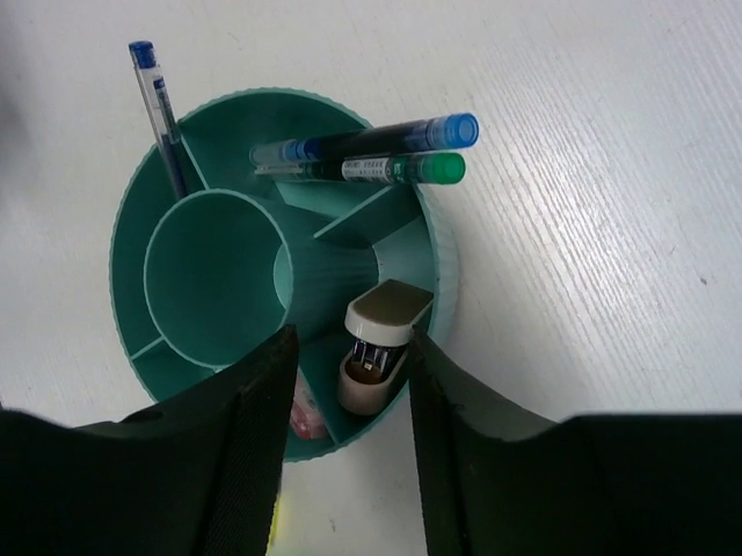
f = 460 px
> Depth to the green cap, please. A rough figure will do. Use a full sentence.
From where the picture was taken, the green cap is about 13 centimetres away.
> What distance is the marker located at 457,130 from the camera at? A rough figure will do. Use a full sentence.
In this image, the depth of the marker located at 457,130 is roughly 13 centimetres.
